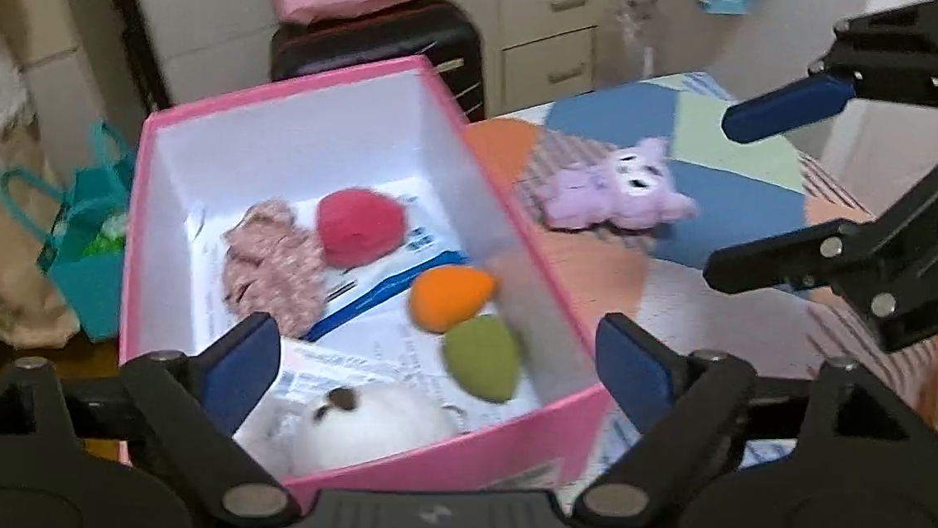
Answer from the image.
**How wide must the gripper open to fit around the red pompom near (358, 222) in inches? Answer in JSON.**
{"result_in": 2.2}

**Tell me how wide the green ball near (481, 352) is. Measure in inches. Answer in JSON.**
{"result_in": 1.6}

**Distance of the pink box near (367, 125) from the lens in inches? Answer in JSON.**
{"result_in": 17.6}

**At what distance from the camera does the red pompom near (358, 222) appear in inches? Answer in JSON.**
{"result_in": 15.0}

